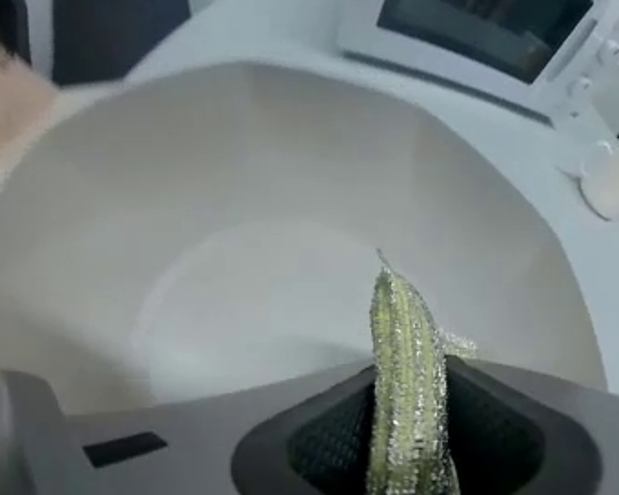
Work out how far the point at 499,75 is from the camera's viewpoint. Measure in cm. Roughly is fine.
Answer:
29 centimeters.
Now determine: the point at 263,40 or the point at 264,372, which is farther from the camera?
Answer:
The point at 263,40.
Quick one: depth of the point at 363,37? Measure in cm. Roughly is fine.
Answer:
30 centimeters.
